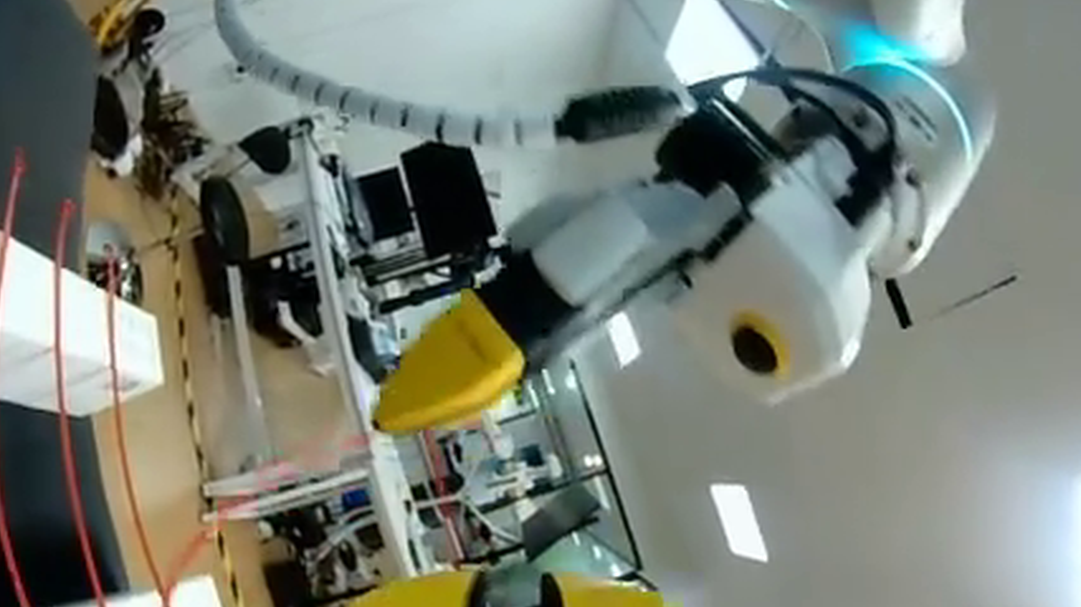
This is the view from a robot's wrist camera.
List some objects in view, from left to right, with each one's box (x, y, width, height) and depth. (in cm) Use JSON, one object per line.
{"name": "black monitor", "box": [354, 167, 61, 76], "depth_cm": 249.0}
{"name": "black monitor", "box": [400, 144, 96, 114], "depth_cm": 241.3}

